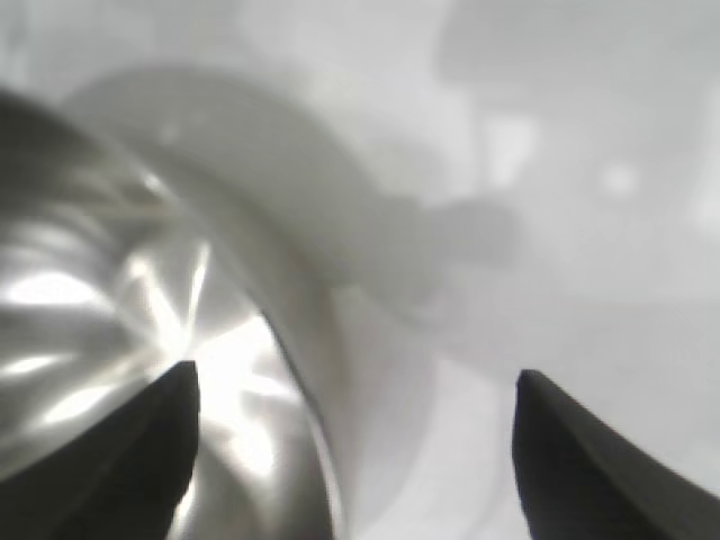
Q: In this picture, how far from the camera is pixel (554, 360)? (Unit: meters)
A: about 0.242 metres
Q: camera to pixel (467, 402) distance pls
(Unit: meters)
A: about 0.258 metres
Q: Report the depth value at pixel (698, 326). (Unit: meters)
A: about 0.221 metres
